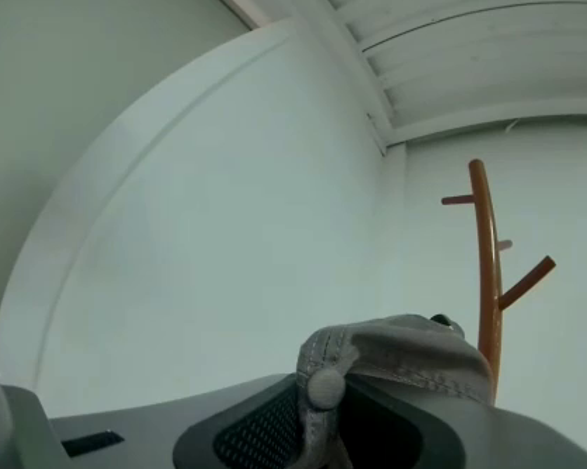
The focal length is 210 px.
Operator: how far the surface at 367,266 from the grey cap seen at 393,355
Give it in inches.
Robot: 36.1 inches
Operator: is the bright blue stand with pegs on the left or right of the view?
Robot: right, but it's brown, not blue
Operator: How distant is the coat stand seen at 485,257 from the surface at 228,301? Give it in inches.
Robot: 21.1 inches
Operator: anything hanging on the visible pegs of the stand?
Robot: No, the visible pegs are bare.
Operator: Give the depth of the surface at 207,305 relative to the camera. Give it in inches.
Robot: 18.6 inches
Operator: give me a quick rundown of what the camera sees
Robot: The gripper at the bottom has a greyish fabric cap between its dark fingers. A brown coat stand with pegs is on the right. Behind are pale walls, with a white panelled ceiling above.
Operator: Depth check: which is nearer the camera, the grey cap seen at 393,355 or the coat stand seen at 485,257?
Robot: The grey cap
